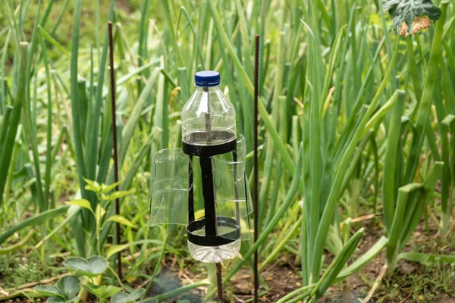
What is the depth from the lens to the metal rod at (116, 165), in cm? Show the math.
Edge pixels: (109, 21), (119, 278)
True size parallel to the image plane ≈ 32.4 cm
Size in pixels = sqrt((119 - 109)^2 + (278 - 21)^2) = 257 px
Focal length ≈ 1270 px
Depth = focal length * true size / size in pixels = 1270 * 32.4 / 257 = 160.1 cm
